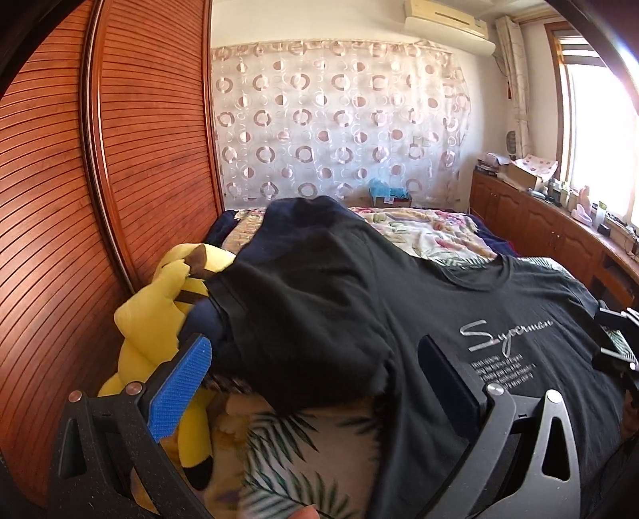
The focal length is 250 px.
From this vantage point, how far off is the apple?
I don't see the apple anywhere in the frame.
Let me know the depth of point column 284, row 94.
61.9 inches.
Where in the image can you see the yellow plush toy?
column 156, row 315
